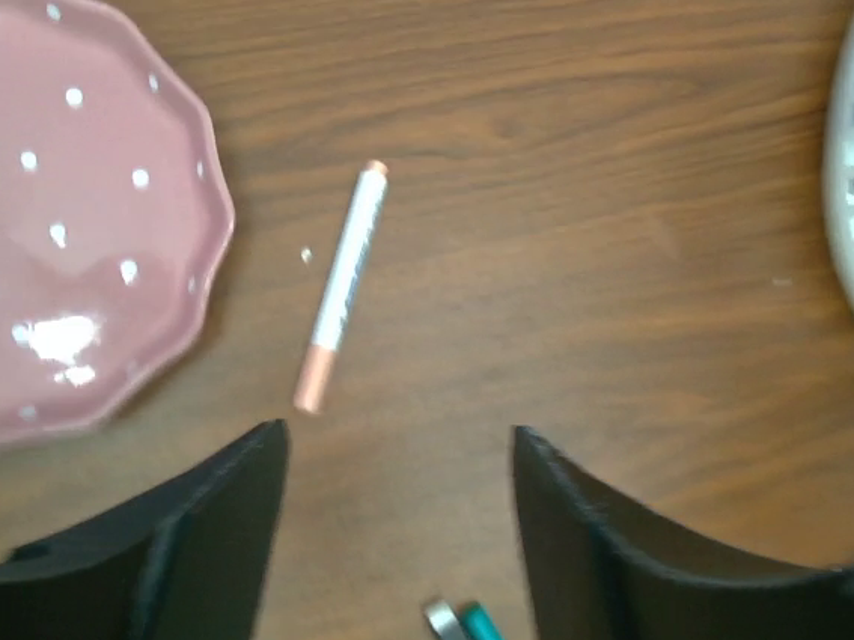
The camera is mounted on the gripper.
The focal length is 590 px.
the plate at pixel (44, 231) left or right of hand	Left
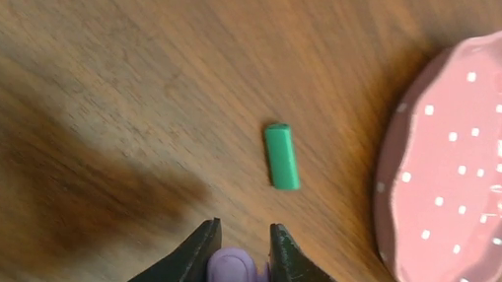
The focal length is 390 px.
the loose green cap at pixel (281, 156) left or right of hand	Right
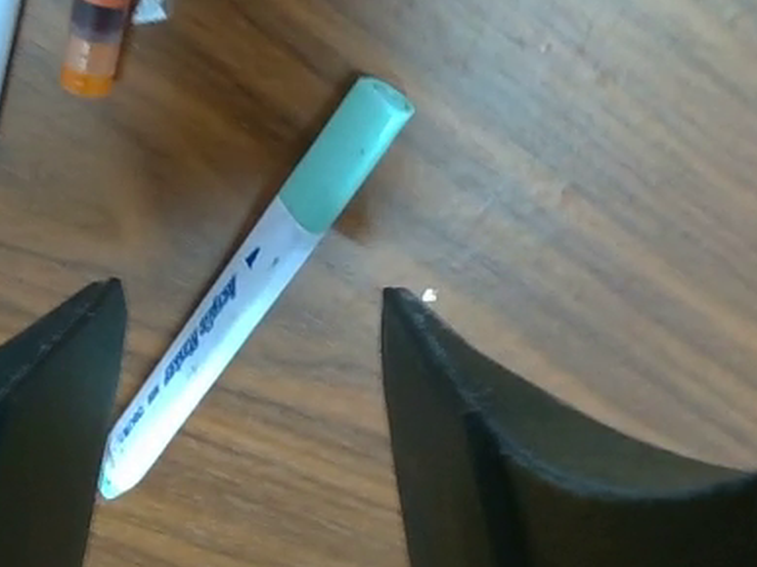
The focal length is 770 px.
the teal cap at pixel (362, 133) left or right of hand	Right
